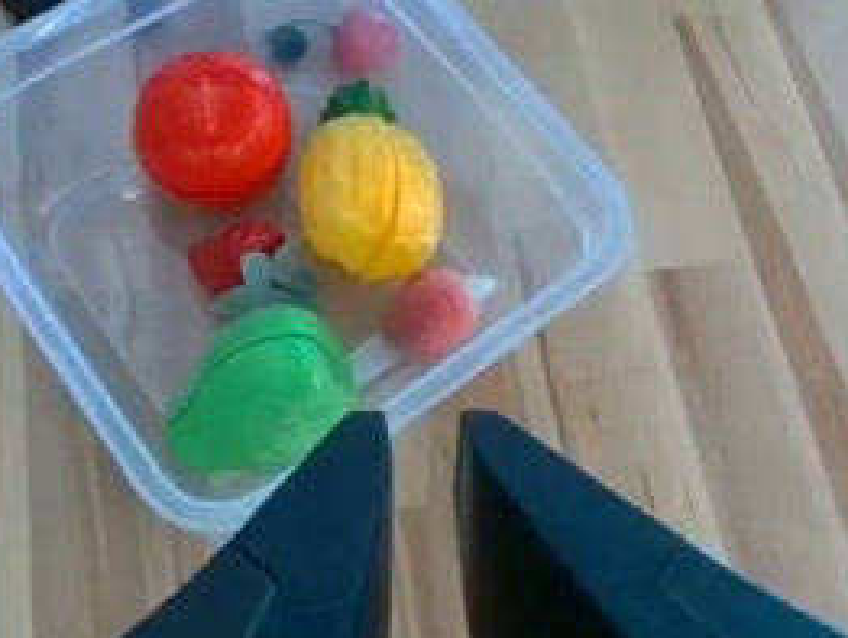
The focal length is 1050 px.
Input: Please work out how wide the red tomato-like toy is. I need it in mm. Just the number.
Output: 52
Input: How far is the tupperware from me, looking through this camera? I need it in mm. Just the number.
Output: 386
